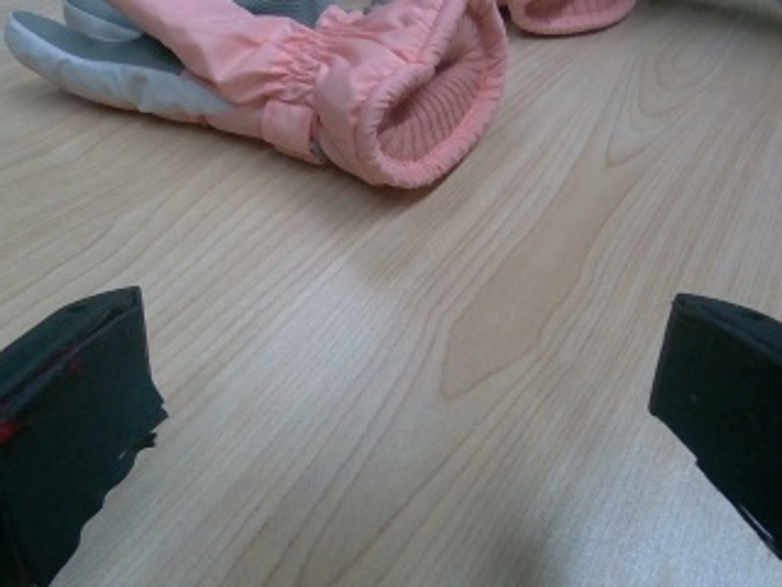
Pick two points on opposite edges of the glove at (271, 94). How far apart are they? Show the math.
True span ≈ 18.2 cm
Endpoints: (79, 94), (499, 94)
Apparent span = 499 − 79 = 420 px
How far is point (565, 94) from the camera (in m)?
0.246
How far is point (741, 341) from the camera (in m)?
0.073
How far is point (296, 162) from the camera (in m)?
0.212
